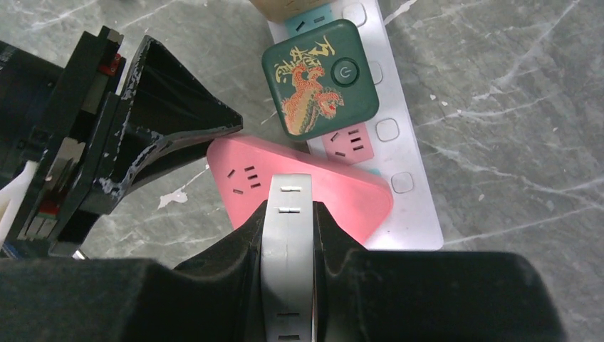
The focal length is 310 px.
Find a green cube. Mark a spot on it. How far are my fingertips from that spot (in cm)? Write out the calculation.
Where the fingertips would meet: pixel (295, 208), depth ≈ 14.9 cm
Green cube: pixel (315, 65), depth ≈ 16.9 cm
Ahead = object depth − fingertip depth = 16.9 − 14.9 = 2.0 cm
Right of the fingertips ≈ 1.0 cm
Down from the fingertips ≈ -7.5 cm
Straight-line distance = √(ahead² + right² + down²) = √(2.0² + 1.0² + (-7.5)²) = 7.8 cm
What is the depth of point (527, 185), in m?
0.251
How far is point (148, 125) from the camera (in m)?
0.160
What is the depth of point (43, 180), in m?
0.123
